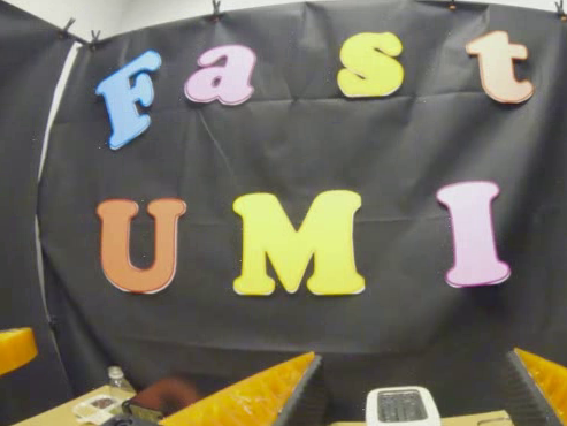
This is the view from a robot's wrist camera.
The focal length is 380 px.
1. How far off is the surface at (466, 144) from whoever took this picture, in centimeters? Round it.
approximately 92 cm
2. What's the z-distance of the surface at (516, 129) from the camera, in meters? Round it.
approximately 0.88 m
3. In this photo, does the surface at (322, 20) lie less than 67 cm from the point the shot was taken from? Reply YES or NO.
NO
